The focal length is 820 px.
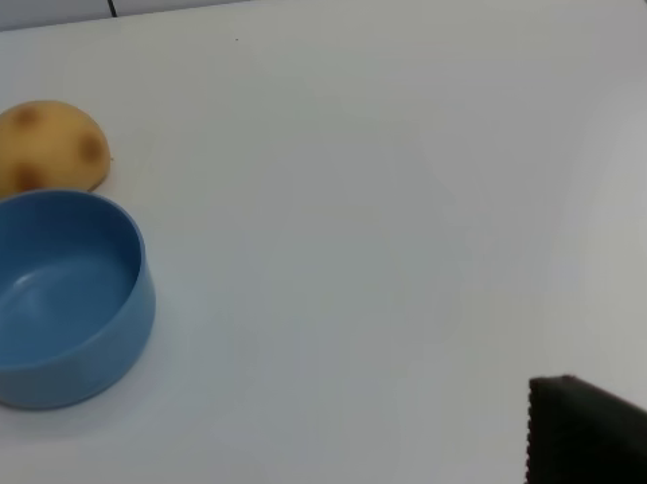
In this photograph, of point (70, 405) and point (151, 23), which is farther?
point (151, 23)

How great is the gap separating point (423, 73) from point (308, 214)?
160 millimetres

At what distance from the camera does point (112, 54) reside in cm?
61.6

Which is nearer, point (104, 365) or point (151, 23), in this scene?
point (104, 365)

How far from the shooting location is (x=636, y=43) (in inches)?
23.92

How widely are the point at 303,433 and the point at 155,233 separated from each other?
16.6cm

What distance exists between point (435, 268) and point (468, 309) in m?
0.035

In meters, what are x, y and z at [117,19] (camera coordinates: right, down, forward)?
(-0.161, -0.174, 0.647)

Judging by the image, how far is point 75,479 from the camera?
0.383m

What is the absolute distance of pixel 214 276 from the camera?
0.470 meters

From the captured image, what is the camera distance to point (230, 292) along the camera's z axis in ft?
1.517

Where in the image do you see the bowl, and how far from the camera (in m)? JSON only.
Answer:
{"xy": [36, 301], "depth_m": 0.450}

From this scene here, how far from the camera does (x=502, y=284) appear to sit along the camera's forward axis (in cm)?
45.6

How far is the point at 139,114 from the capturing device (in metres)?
0.570

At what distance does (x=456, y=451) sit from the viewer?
38.8cm

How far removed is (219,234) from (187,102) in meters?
0.133

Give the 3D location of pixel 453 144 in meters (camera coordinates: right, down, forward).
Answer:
(0.085, -0.063, 0.539)
